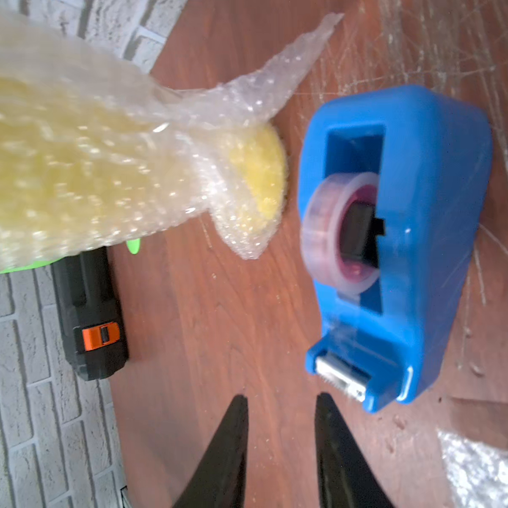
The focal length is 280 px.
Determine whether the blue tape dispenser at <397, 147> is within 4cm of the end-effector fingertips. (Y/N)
N

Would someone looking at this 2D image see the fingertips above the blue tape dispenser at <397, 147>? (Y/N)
N

